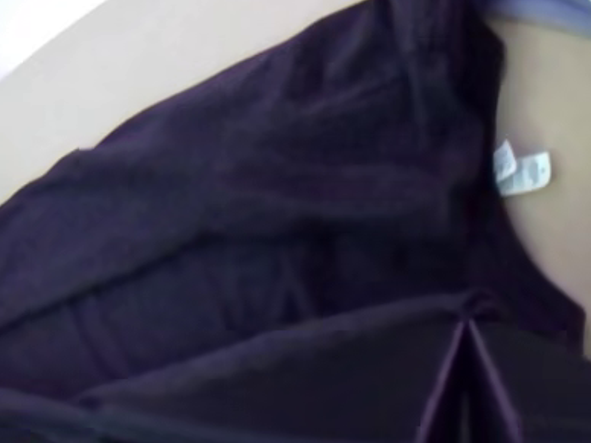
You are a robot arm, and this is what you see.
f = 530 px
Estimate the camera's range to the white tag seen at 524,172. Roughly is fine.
23 cm

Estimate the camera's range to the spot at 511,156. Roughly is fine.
23 cm

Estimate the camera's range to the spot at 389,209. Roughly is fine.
24 cm

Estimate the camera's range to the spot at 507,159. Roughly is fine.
23 cm

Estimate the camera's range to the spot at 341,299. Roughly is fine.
27 cm

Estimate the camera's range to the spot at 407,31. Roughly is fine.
24 cm

